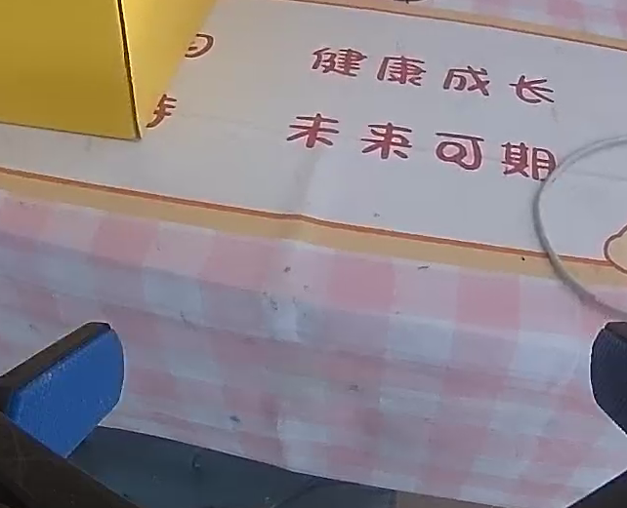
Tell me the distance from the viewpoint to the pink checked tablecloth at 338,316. About 29 cm from the camera.
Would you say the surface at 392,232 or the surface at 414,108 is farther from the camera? The surface at 414,108 is more distant.
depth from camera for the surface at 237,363 Its depth is about 33 cm.
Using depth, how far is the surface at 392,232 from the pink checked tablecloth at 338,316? Around 5 cm.
